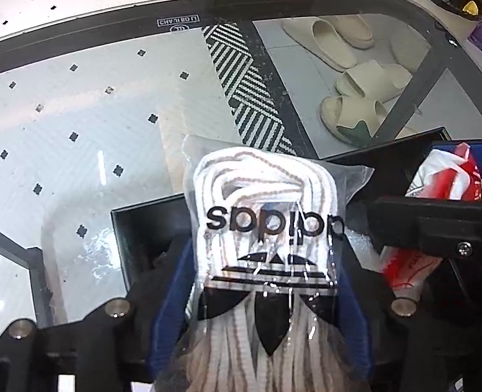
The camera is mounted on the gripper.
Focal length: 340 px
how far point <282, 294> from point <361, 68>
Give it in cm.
88.0 centimeters

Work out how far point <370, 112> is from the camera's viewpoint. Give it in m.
0.757 meters

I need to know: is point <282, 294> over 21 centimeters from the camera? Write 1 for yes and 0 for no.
0

